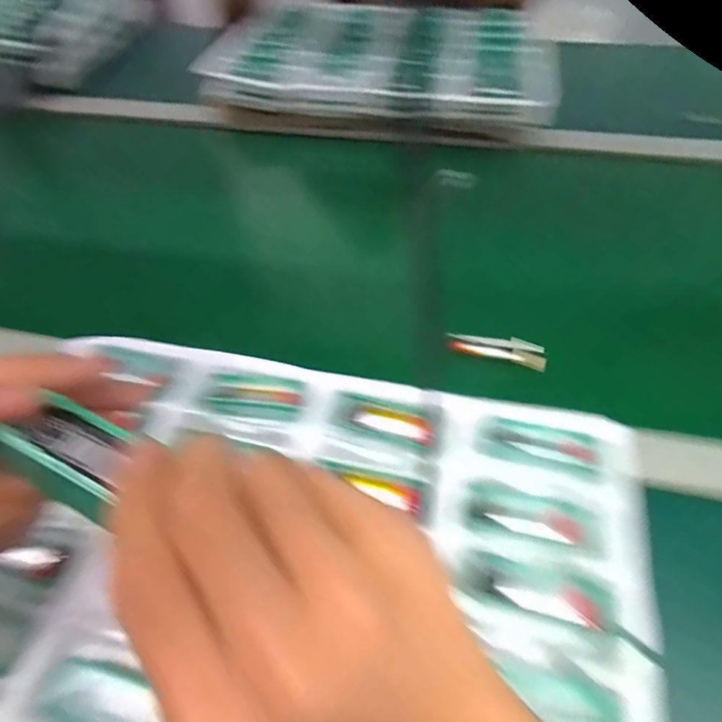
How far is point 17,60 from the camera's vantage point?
63.9 centimetres

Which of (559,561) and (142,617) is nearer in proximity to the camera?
(142,617)

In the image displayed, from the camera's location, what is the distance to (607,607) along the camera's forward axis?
0.840 ft

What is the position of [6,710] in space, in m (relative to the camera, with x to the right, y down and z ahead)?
(-0.194, 0.192, 0.242)

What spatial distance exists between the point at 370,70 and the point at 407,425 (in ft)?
1.70

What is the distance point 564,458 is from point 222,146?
640 millimetres

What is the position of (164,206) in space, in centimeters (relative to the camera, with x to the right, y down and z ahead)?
(-33.6, -26.3, 75.8)

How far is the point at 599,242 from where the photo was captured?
637mm

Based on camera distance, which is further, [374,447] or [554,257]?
[554,257]

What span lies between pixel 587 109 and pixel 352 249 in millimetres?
527

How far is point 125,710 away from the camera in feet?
0.82

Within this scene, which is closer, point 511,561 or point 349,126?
point 511,561

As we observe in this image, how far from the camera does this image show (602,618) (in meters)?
0.25

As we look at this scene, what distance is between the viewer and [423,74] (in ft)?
1.95

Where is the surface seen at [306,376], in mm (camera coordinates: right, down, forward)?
(-44, 13, 361)

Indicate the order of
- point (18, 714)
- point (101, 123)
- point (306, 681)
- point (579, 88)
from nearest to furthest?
point (306, 681)
point (18, 714)
point (101, 123)
point (579, 88)

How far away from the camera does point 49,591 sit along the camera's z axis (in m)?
0.28

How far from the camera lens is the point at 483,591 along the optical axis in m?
0.28

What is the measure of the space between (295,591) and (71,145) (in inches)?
29.06

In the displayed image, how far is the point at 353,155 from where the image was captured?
685 millimetres

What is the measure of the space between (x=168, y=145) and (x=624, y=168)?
2.138 ft

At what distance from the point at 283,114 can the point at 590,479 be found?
0.62 meters

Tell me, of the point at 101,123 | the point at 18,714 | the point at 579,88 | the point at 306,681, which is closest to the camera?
the point at 306,681
